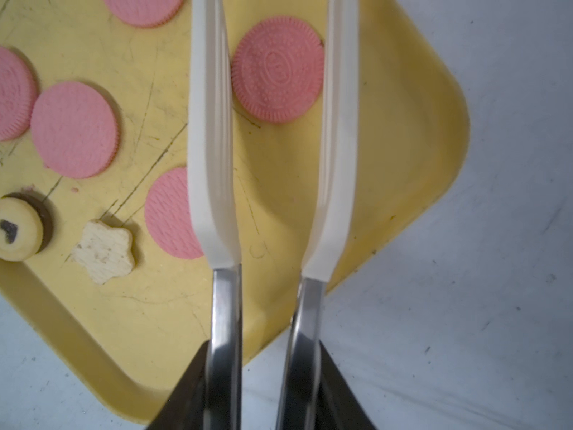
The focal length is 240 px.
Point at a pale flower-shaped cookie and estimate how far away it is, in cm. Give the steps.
Position in the image: (103, 254)
Opposite edges: (80, 239), (133, 268)
Span in the image = √((133 - 80)² + (268 - 239)²) = 60 px
Actual span ≈ 2.9 cm
Depth = focal length · actual span / span in the image = 240 · 2.9 / 60 = 11.6 cm
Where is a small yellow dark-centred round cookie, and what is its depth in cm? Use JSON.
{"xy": [14, 228], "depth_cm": 12.1}
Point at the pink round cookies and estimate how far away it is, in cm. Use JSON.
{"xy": [278, 69], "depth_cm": 11.2}
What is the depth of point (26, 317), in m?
0.12
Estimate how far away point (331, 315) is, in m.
0.13
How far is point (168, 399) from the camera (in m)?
0.07
